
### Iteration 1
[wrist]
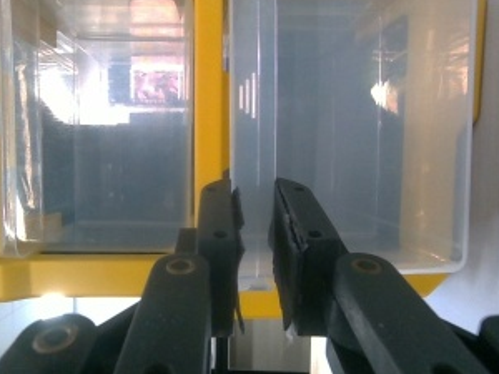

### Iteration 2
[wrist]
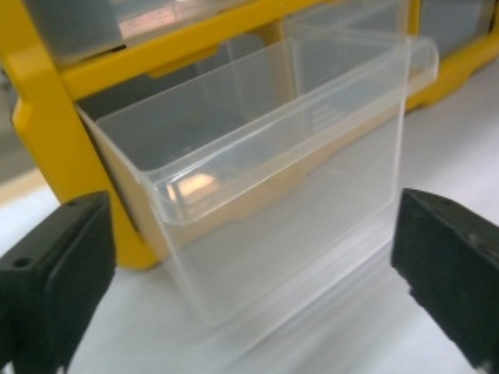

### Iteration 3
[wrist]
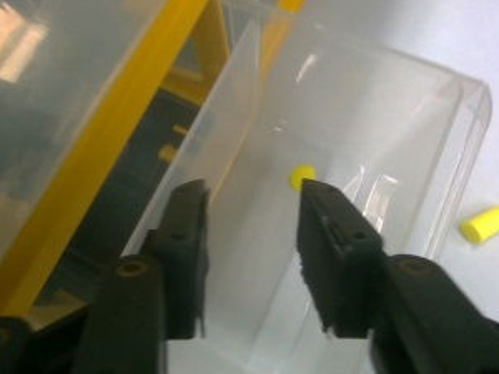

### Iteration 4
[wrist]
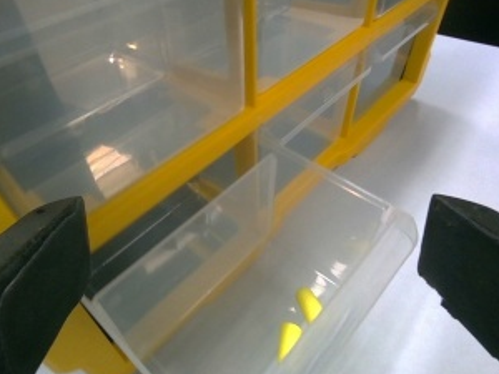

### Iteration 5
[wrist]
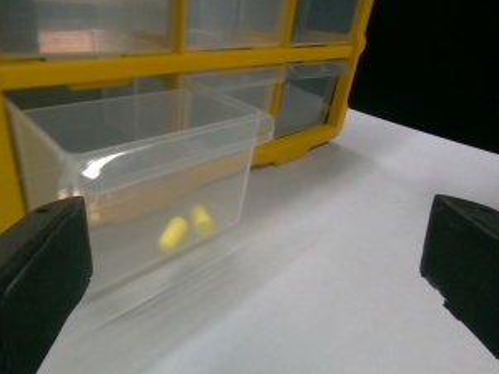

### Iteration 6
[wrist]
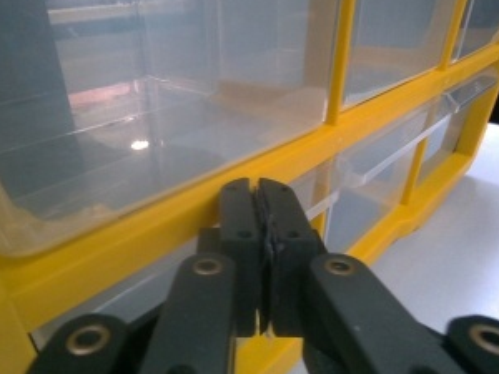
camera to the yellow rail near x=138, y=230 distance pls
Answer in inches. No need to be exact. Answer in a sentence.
Looking through the camera, the yellow rail near x=138, y=230 is about 3 inches away.
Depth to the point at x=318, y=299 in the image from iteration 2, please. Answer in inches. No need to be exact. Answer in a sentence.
The camera is separated from the point at x=318, y=299 in the image from iteration 2 by 7 inches.
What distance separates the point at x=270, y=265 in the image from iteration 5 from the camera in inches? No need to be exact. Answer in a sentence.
Seen from the camera, the point at x=270, y=265 in the image from iteration 5 lies at a depth of 10 inches.
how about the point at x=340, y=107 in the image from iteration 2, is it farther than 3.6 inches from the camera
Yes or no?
Yes
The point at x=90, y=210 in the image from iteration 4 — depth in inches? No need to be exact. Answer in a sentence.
The camera's distance to the point at x=90, y=210 in the image from iteration 4 comes out to 5 inches.
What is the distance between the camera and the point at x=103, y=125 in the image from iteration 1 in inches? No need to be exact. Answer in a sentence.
The range from the camera to the point at x=103, y=125 in the image from iteration 1 is 6 inches.
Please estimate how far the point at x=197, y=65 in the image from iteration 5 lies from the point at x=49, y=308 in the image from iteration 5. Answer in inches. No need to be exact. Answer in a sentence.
The distance separating the point at x=197, y=65 in the image from iteration 5 and the point at x=49, y=308 in the image from iteration 5 is roughly 9 inches.
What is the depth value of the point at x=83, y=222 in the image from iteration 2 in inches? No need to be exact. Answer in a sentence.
The point at x=83, y=222 in the image from iteration 2 appears at a camera distance of 3 inches.
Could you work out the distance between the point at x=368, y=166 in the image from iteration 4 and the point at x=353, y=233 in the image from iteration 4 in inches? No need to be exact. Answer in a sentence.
distance from the point at x=368, y=166 in the image from iteration 4 to the point at x=353, y=233 in the image from iteration 4 is roughly 6 inches
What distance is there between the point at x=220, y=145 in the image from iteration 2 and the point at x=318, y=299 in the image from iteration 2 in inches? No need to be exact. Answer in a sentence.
The real-world distance between the point at x=220, y=145 in the image from iteration 2 and the point at x=318, y=299 in the image from iteration 2 is approximately 4 inches.
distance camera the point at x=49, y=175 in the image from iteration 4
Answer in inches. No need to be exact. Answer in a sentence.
Relative to the camera, the point at x=49, y=175 in the image from iteration 4 sits at a depth of 5 inches.
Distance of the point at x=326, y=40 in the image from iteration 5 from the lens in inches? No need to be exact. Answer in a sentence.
From the lens, the point at x=326, y=40 in the image from iteration 5 is about 15 inches away.
